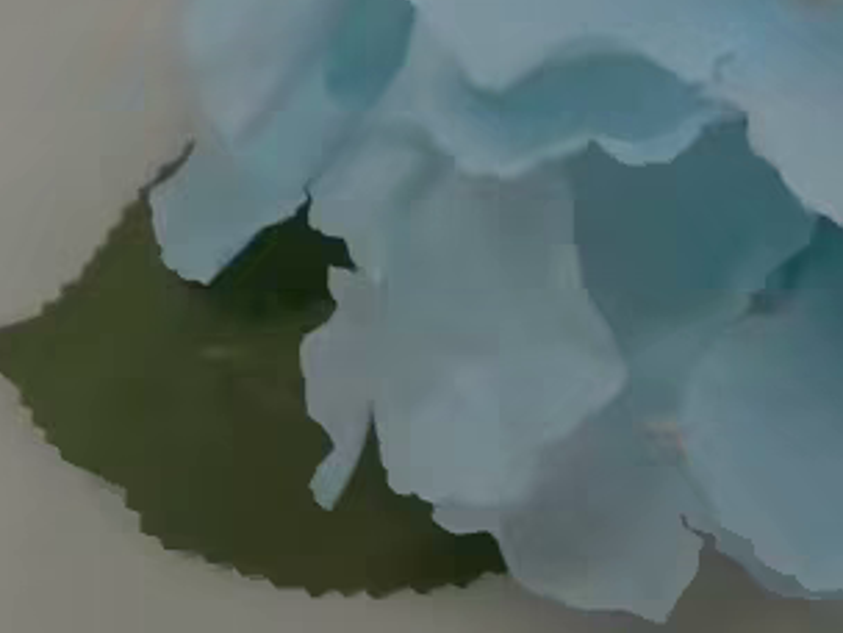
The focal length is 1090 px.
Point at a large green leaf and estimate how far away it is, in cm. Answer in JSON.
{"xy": [206, 420], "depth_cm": 18.1}
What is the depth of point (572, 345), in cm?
10.9
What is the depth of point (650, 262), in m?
0.109
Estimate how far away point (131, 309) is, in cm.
18.2
